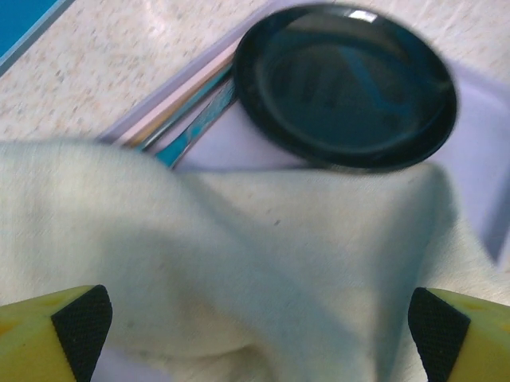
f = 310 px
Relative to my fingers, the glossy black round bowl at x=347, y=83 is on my right.
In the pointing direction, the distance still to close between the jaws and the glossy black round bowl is 16 cm.
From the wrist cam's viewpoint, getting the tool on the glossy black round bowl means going up.
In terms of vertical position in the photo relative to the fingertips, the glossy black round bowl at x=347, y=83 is further up.
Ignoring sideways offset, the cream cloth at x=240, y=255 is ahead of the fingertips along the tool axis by 3 cm.
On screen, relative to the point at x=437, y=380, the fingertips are higher.
